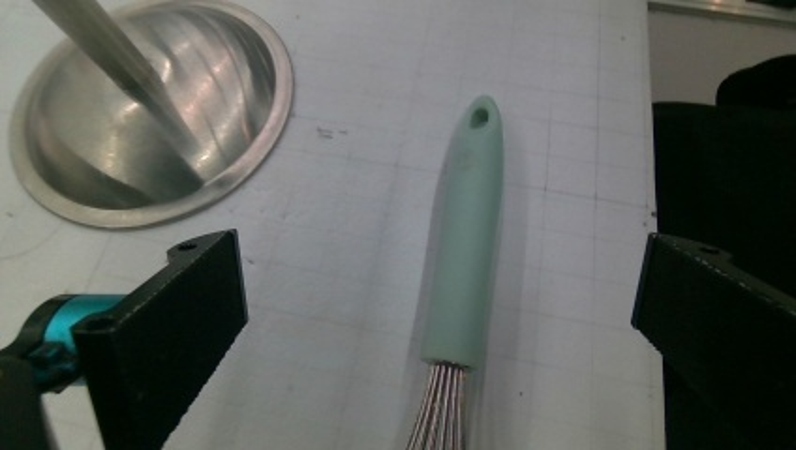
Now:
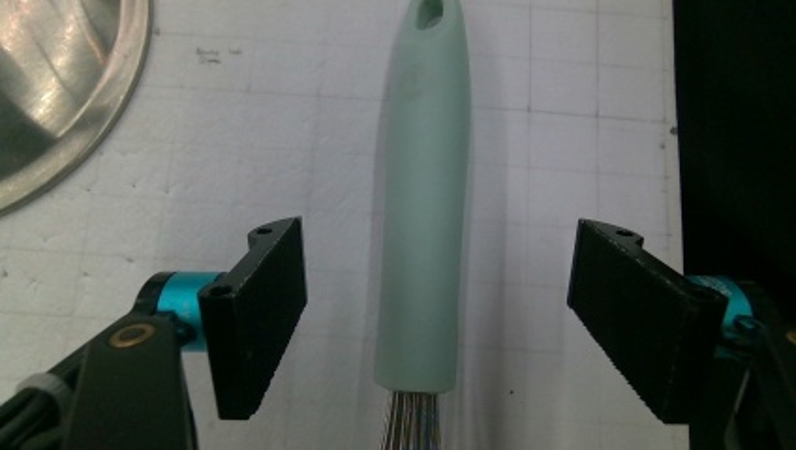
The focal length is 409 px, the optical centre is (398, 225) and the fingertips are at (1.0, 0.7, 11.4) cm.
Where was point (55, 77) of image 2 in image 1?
[216, 143]
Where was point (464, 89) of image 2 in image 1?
[499, 168]
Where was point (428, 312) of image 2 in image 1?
[462, 306]
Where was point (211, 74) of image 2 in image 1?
[325, 144]
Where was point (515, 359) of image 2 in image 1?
[525, 368]
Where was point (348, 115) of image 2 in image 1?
[415, 180]
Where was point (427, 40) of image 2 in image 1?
[476, 135]
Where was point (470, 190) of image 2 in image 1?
[499, 240]
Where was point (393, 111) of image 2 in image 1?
[449, 179]
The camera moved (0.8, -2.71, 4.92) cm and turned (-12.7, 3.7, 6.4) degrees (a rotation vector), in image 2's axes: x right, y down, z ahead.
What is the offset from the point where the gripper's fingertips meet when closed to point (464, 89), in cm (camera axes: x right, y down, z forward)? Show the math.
In image 1: (499, 168)
Lens distortion: small
Corrected for the turn = (499, 168) rotated by (12.7, -3.7, -6.4) degrees = (464, 62)
Disparity in y = 62 − 89 = -27 px
Pixels from centre = 62 − 225 = -163 px
Depth = (focal length × move down − pixels from centre × move ahead) / disparity = (409 × (-2.71) − (-163) × 4.92) / (-27) = (-1108.39 − (-801.96)) / (-27) = -306.43 / (-27) = 11.3 cm
Right of the camera = (x − centre x) × depth / focal length = (464 − 398) × 11.3 / 409 = 1.8 cm
Down from the camera = (y − centre y) × depth / focal length = (89 − 225) × 11.3 / 409 = -3.8 cm
From the fingertips = (right, down, depth) − fingertips = (1.8, -3.8, 11.3) − (1.0, 0.7, 11.4) = (0.8, -4.5, -0.1) cm
Between the fingers? no
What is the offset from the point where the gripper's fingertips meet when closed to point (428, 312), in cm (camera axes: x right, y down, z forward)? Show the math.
In image 1: (462, 306)
Lens distortion: small
Corrected for the turn = (462, 306) rotated by (12.7, -3.7, -6.4) degrees = (438, 208)
Disparity in y = 208 − 312 = -104 px
Pixels from centre = 208 − 225 = -17 px
Depth = (focal length × move down − pixels from centre × move ahead) / disparity = (409 × (-2.71) − (-17) × 4.92) / (-104) = (-1108.39 − (-83.64)) / (-104) = -1024.75 / (-104) = 9.9 cm
Right of the camera = (x − centre x) × depth / focal length = (428 − 398) × 9.9 / 409 = 0.7 cm
Down from the camera = (y − centre y) × depth / focal length = (312 − 225) × 9.9 / 409 = 2.1 cm
From the fingertips = (right, down, depth) − fingertips = (0.7, 2.1, 9.9) − (1.0, 0.7, 11.4) = (-0.3, 1.4, -1.5) cm
Between the fingers? yes
